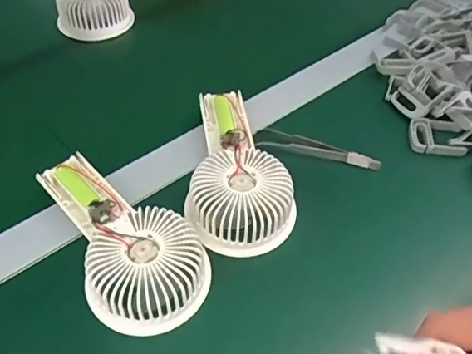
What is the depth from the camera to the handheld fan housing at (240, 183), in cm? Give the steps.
Edge pixels: (238, 90), (238, 257)
Real span across the view ≈ 14.0 cm
Apparent span = 257 - 90 = 167 px
Focal length ≈ 480 px
Depth = focal length * real span / apparent span = 480 * 14.0 / 167 = 40.2 cm
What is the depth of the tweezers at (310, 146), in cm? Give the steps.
Edge pixels: (259, 142), (380, 167)
Real span across the view ≈ 11.2 cm
Apparent span = sqrt((380 - 259)^2 + (167 - 142)^2) = 124 px
Depth = focal length * real span / apparent span = 480 * 11.2 / 124 = 43.4 cm
